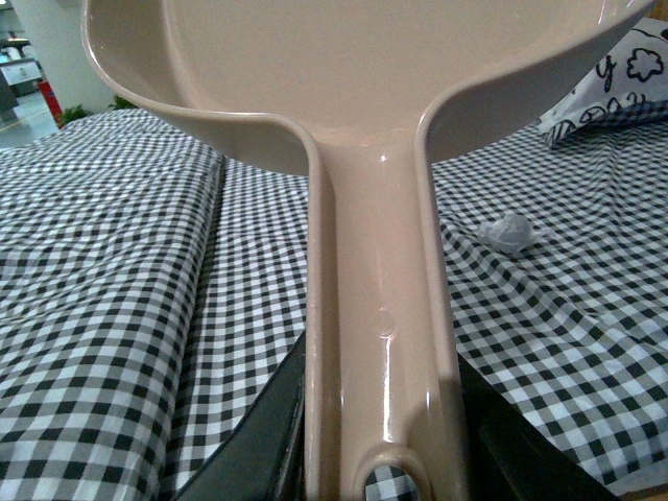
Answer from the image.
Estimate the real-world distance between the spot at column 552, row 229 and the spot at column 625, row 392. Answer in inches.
Around 10.7 in.
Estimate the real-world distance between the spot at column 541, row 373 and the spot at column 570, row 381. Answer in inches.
Around 0.9 in.
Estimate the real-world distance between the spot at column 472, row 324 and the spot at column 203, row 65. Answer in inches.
Around 13.0 in.
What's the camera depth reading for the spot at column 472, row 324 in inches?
About 16.2 in from the camera.
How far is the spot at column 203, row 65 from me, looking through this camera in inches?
8.3 in, roughly.
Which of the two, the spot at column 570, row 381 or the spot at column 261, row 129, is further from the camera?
The spot at column 570, row 381 is the more distant one.
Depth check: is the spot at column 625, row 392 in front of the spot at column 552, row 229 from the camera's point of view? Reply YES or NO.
YES
